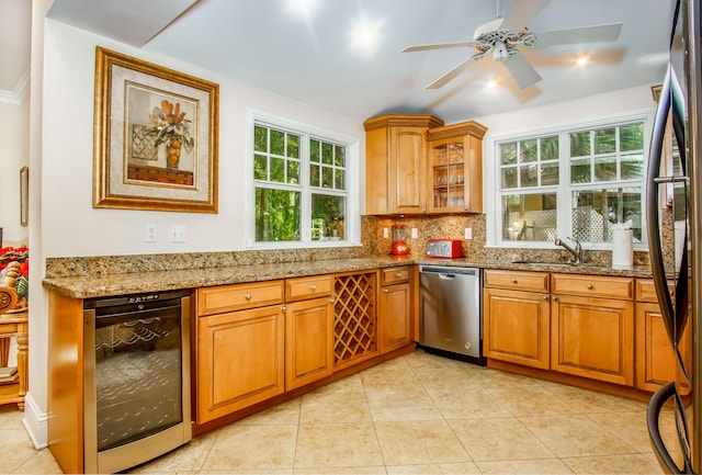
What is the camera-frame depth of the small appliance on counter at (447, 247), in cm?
393.3
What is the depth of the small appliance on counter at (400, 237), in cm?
450.8
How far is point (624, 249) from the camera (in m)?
2.945
